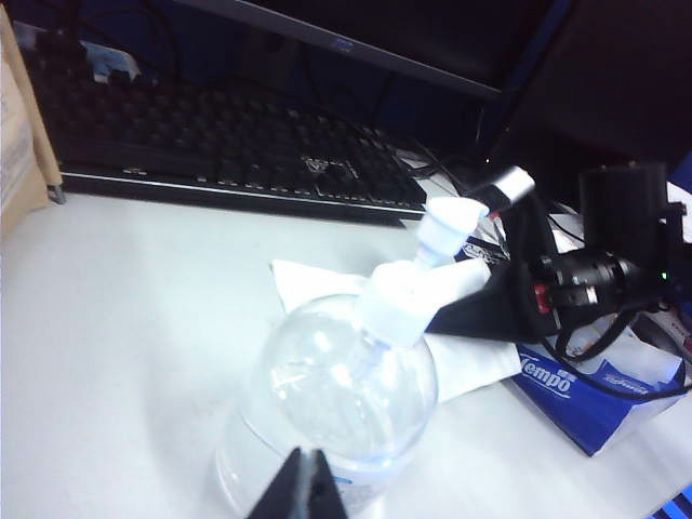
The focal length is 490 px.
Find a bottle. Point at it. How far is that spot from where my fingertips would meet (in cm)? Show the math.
Where the fingertips would meet: at (307, 457), depth ≈ 9.5 cm
Bottle: at (342, 383), depth ≈ 19.1 cm
Forward = object depth − fingertip depth = 19.1 − 9.5 = 9.6 cm
Right of the fingertips ≈ 0.4 cm
Down from the fingertips ≈ 1.0 cm
Straight-line distance = √(forward² + right² + down²) = √(9.6² + 0.4² + 1.0²) = 9.7 cm
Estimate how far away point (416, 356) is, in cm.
20.7
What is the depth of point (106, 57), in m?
0.47
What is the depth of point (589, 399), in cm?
36.1
